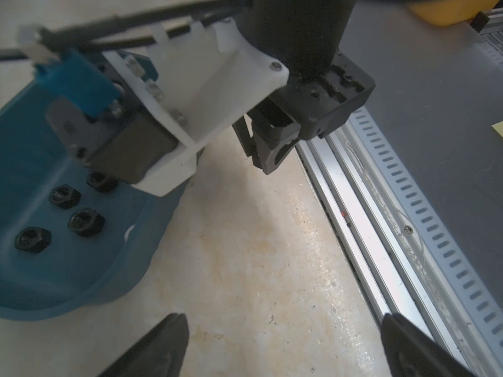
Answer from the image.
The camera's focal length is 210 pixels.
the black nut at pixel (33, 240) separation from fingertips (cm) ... 25.2
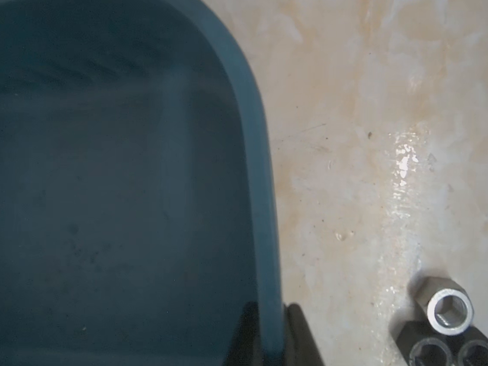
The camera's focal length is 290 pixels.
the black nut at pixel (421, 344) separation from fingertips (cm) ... 11.2
